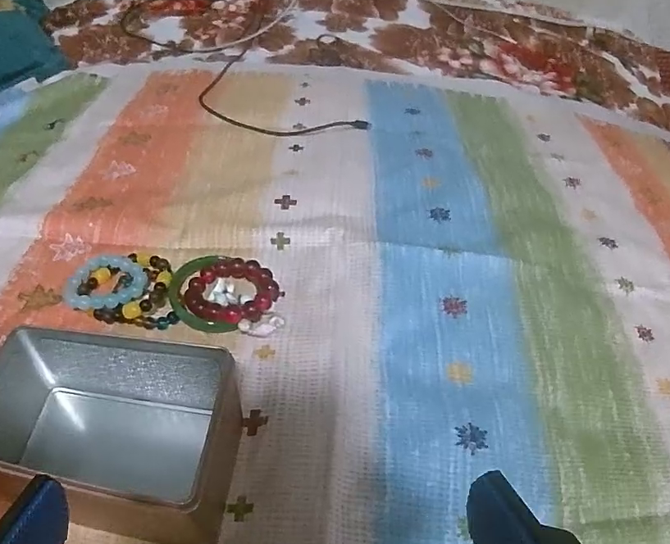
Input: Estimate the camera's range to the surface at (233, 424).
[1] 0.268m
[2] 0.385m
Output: [1]
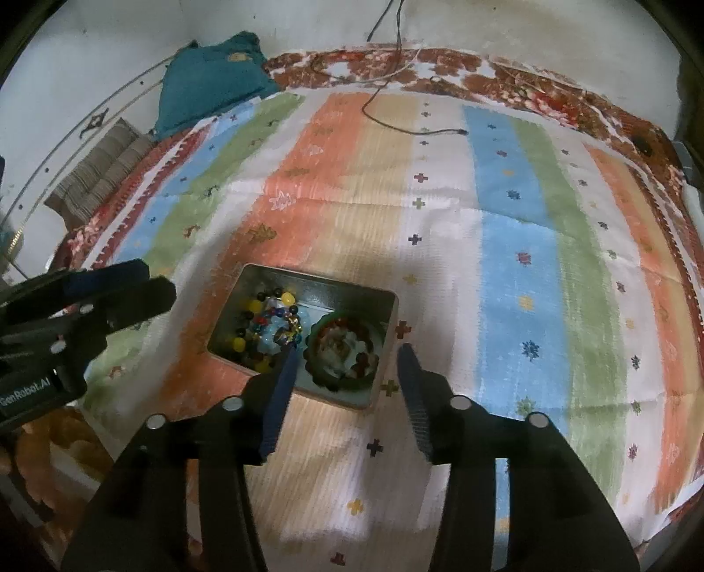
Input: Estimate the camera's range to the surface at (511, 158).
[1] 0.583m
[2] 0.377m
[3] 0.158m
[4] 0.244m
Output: [2]
